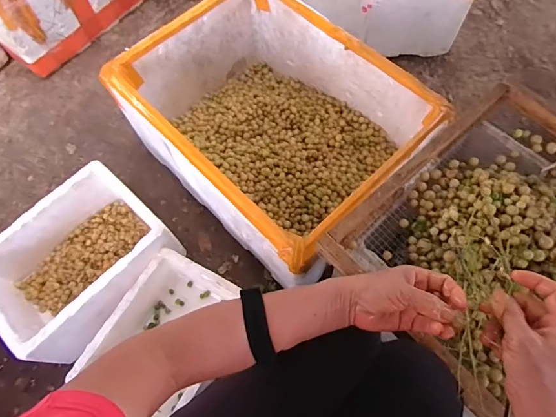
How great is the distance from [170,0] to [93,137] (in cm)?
52.8

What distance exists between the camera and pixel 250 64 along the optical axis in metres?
1.056

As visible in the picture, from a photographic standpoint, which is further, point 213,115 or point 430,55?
point 430,55

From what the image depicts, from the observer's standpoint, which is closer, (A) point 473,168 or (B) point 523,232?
(B) point 523,232

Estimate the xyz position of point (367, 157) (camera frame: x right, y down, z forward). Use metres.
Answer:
(0.202, -0.115, 0.857)

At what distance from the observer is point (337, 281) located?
40.1cm

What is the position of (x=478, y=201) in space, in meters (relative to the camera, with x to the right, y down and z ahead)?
(0.301, -0.011, 0.570)

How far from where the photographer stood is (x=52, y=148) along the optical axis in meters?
1.024

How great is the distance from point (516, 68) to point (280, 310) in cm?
113.0

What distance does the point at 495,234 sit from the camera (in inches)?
21.41

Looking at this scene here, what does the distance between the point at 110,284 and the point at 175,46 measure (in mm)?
519

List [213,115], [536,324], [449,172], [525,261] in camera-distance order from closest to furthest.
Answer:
[536,324], [525,261], [449,172], [213,115]

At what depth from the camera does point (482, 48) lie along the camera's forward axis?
1.152 m

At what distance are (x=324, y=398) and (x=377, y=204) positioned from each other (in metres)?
0.291

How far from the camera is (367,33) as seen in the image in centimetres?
105.8

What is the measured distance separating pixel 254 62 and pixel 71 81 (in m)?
0.534

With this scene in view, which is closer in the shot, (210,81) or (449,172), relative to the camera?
(449,172)

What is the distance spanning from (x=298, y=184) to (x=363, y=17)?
53.6 cm

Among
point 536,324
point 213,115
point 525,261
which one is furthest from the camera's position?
point 213,115

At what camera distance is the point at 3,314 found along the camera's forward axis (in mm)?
727

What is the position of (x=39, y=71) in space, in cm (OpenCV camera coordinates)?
(-67.1, -38.6, 109.3)

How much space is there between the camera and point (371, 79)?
2.673 feet

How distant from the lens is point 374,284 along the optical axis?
0.395 m
